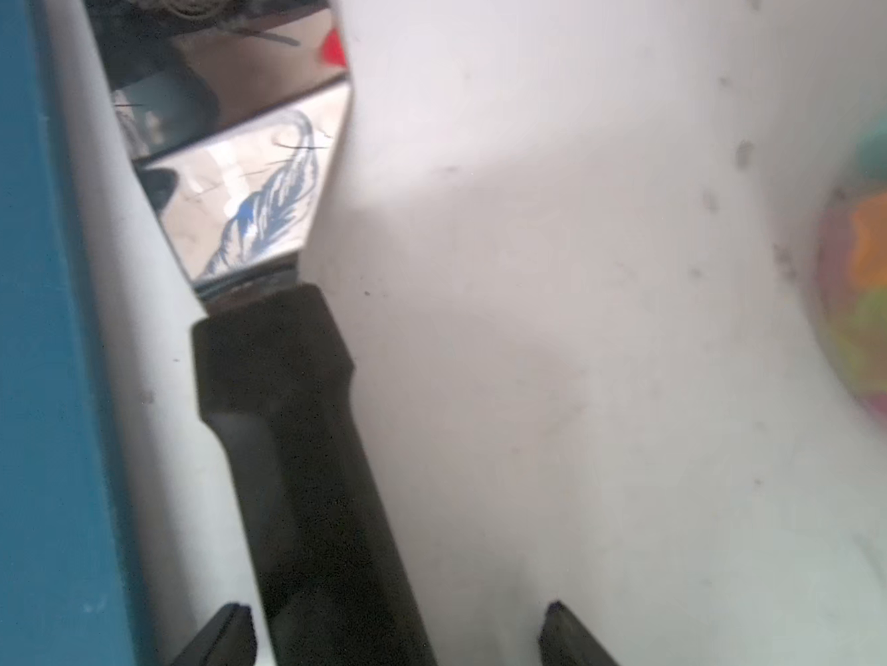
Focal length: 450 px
Am I, at my fingertips, closer than 2 in to the metal spatula? No.
